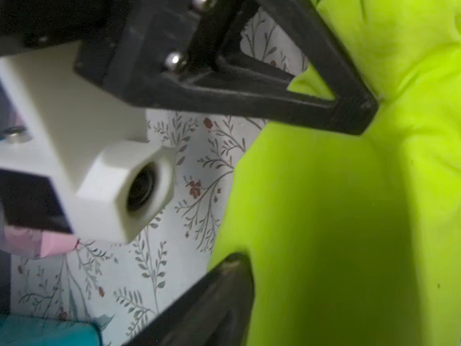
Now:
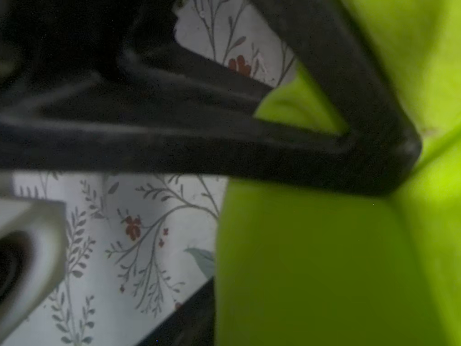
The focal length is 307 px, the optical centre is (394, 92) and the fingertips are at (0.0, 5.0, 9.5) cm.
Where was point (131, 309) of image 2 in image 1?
[193, 250]
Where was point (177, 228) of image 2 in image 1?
[227, 188]
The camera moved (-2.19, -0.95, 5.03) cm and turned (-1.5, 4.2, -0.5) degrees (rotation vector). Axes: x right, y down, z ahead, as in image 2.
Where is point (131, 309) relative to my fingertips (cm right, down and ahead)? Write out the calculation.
Same point in image 1: (193, 250)
Lens distortion: small
With the camera's turn undone = (193, 250) rotated by (1.5, -4.2, 0.5) degrees = (161, 246)
Parallax in y = 246 - 309 = -63 px
Pixels from centre = 246 - 92 = 154 px
Depth = (focal length · move down - pixels from centre · move ahead) / parallax = (307 · (-0.95) - 154 · 5.03) / (-63) = (-291.65 - 774.62) / (-63) = -1066.27 / (-63) = 16.9 cm
Right of the camera ≈ -14.6 cm
Down from the camera ≈ 11.2 cm
From the fingertips = (right, down, depth) - fingertips = (-14.6, 11.2, 16.9) - (0.0, 5.0, 9.5) = (-14.6, 6.2, 7.4) cm
Between the fingers? no
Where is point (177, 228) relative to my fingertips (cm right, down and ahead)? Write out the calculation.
Same point in image 1: (227, 188)
Lens distortion: small
With the camera's turn undone = (227, 188) rotated by (1.5, -4.2, 0.5) degrees = (197, 182)
Parallax in y = 182 - 228 = -46 px
Pixels from centre = 182 - 92 = 90 px
Depth = (focal length · move down - pixels from centre · move ahead) / parallax = (307 · (-0.95) - 90 · 5.03) / (-46) = (-291.65 - 452.7) / (-46) = -744.35 / (-46) = 16.2 cm
Right of the camera ≈ -11.6 cm
Down from the camera ≈ 6.7 cm
From the fingertips = (right, down, depth) - fingertips = (-11.6, 6.7, 16.2) - (0.0, 5.0, 9.5) = (-11.6, 1.7, 6.7) cm
Between the fingers? no
